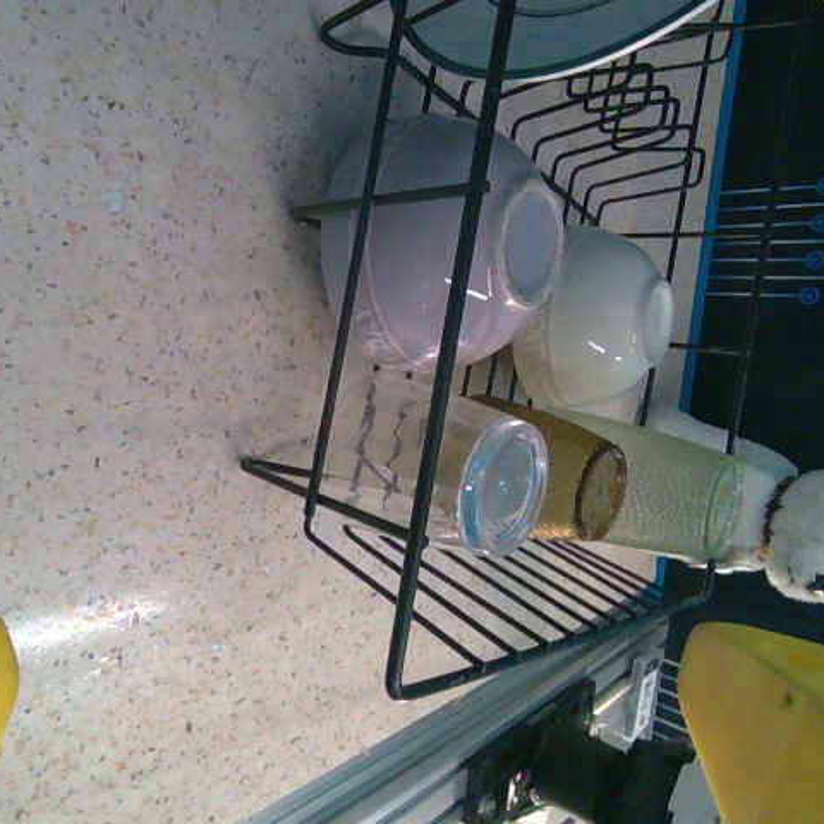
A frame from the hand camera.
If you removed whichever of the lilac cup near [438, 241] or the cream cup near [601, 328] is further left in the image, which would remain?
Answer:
The cream cup
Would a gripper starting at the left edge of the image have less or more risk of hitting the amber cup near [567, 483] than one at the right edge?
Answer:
Less
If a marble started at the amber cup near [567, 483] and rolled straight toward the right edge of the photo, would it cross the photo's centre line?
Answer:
No
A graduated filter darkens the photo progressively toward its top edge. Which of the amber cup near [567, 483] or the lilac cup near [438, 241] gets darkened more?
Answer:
The lilac cup
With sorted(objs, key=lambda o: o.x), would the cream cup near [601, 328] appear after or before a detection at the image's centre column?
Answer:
After
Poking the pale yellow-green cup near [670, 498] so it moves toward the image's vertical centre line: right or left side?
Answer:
Right
